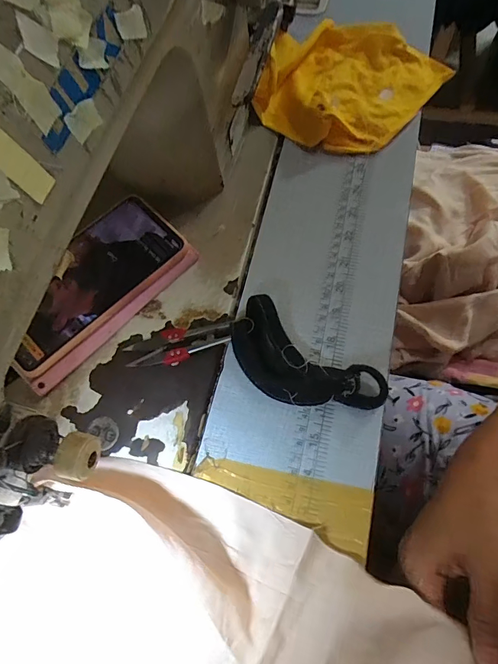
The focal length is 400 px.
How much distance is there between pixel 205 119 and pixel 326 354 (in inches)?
7.88

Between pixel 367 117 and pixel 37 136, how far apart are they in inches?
12.95

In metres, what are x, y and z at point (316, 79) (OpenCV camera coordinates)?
(0.068, -0.252, 0.398)

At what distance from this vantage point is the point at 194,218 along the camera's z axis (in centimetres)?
36.5

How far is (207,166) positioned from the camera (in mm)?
340

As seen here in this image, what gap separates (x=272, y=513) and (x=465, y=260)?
1.169 feet

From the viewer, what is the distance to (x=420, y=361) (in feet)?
1.559

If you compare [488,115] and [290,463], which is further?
[488,115]

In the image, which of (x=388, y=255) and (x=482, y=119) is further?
(x=482, y=119)

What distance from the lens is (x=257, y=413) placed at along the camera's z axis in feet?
0.970

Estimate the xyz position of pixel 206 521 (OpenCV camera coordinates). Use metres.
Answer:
(-0.029, 0.128, 0.268)

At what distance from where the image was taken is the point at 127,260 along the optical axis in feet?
1.086

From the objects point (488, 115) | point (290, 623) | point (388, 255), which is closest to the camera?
point (290, 623)

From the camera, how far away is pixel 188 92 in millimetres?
277

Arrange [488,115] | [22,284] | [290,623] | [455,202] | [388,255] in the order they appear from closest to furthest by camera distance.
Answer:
[22,284], [290,623], [388,255], [455,202], [488,115]

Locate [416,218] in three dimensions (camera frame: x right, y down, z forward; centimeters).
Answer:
(22.4, -15.1, 53.2)

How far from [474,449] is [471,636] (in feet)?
0.355

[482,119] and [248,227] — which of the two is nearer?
[248,227]

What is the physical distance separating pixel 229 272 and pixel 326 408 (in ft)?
0.453

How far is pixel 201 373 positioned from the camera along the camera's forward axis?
308mm

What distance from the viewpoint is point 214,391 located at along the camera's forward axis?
30.6 centimetres

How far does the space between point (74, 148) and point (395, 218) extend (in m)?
0.286

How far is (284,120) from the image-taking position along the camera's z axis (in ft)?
1.292
